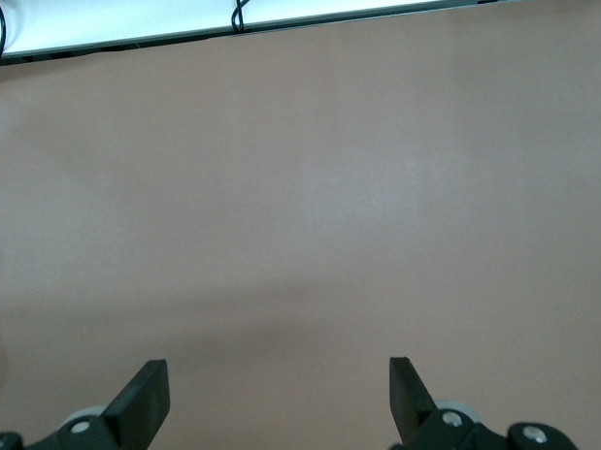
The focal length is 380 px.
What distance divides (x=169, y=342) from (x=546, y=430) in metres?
0.656

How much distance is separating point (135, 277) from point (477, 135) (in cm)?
64.7

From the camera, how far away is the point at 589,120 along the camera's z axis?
634 millimetres

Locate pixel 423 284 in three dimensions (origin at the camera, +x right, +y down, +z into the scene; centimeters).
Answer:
(21.2, 10.3, 64.2)

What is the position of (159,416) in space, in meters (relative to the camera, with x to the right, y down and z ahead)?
(-0.053, 0.072, 0.140)

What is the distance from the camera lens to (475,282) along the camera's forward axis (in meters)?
0.638

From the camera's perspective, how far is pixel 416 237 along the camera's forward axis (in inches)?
25.36

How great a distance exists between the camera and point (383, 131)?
2.131ft

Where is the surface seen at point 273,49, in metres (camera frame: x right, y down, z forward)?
(-0.048, -0.309, 0.660)

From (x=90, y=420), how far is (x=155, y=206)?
59.7 cm

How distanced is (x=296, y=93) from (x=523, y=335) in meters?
0.573

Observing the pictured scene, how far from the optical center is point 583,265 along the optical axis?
24.81 inches

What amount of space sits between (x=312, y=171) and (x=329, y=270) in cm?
17.4

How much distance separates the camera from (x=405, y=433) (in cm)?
12.8

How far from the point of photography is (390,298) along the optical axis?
64.4 cm

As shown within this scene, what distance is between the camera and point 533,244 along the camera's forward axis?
0.635 metres

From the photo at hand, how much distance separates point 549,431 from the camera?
3.66 inches

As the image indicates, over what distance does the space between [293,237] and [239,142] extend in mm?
192
